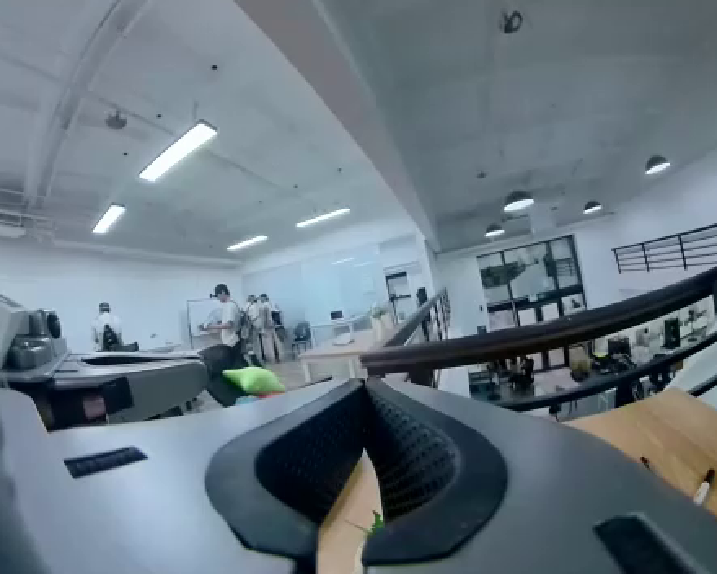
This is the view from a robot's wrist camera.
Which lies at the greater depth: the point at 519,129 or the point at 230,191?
The point at 230,191

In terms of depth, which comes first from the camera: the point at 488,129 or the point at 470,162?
The point at 488,129

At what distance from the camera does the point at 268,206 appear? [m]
5.49m

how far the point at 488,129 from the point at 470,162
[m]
1.07m

